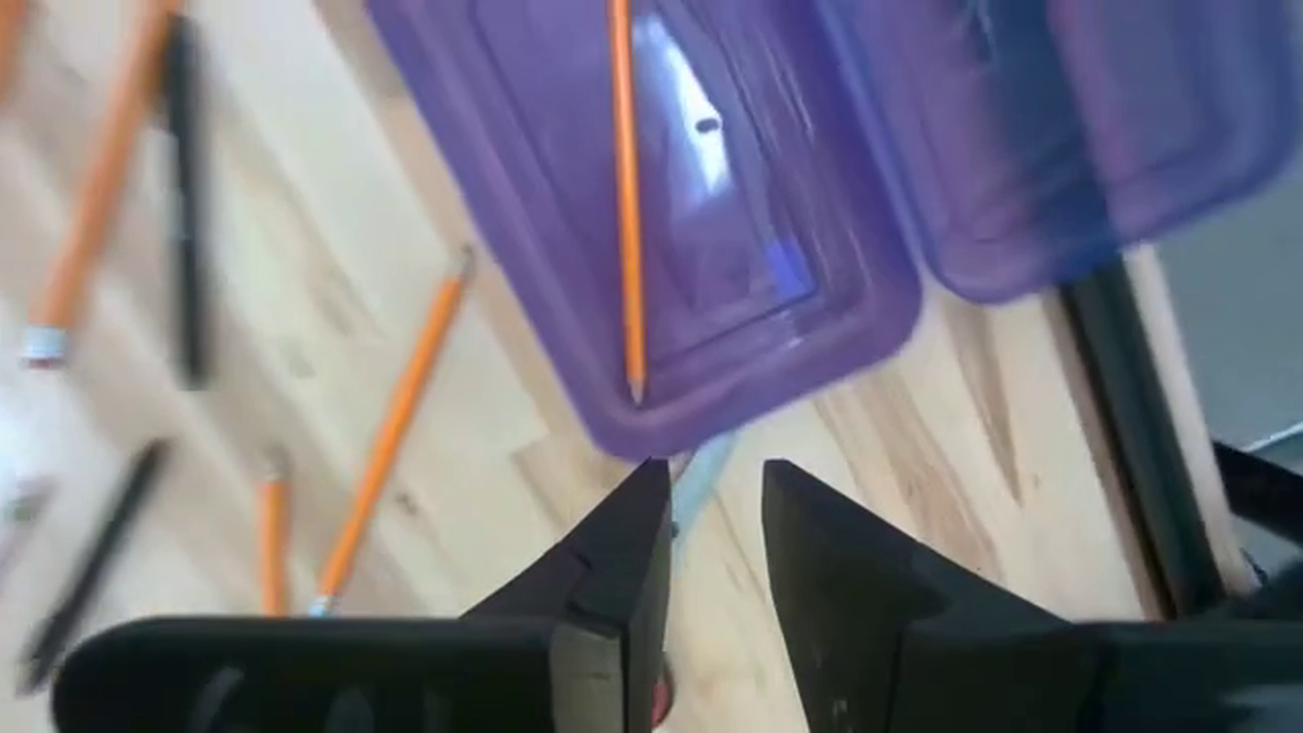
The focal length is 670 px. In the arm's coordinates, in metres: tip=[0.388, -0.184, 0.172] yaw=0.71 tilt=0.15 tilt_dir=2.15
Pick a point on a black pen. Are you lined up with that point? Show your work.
Black pen: pixel (62, 624)
Where the gripper would land: (672, 330)
Error right in the picture ≈ -0.274 m
Error up in the picture ≈ -0.133 m
Picture right, in the arm's axes = (cos(yaw), sin(yaw)) = (cos(0.71), sin(0.71)) = (0.758, 0.652)
Picture up, in the arm's axes = (-sin(yaw), cos(yaw)) = (-0.652, 0.758)
Move = error right × picture right + error up × picture up = -0.274 × (0.758, 0.652) + (-0.133) × (-0.652, 0.758) = (-0.121, -0.279) m
Goal = tip + move = (0.388, -0.184) + (-0.121, -0.279) = (0.267, -0.463) m
Distance to move = √((-0.121)² + (-0.279)²) = 0.304 m
Lined up (within 0.02 m)? 0.304 ≥ 0.02, so no
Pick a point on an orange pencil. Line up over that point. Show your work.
Orange pencil: pixel (636, 306)
Where the gripper would land: (672, 330)
Error right in the picture ≈ -0.016 m
Error up in the picture ≈ 0.011 m
Picture right, in the arm's axes = (cos(yaw), sin(yaw)) = (cos(0.71), sin(0.71)) = (0.758, 0.652)
Picture up, in the arm's axes = (-sin(yaw), cos(yaw)) = (-0.652, 0.758)
Move = error right × picture right + error up × picture up = -0.016 × (0.758, 0.652) + 0.011 × (-0.652, 0.758) = (-0.019, -0.002) m
Goal = tip + move = (0.388, -0.184) + (-0.019, -0.002) = (0.369, -0.186) m
Distance to move = √((-0.019)² + (-0.002)²) = 0.019 m
Already lined up (within 0.02 m)? 0.019 < 0.02, so yes
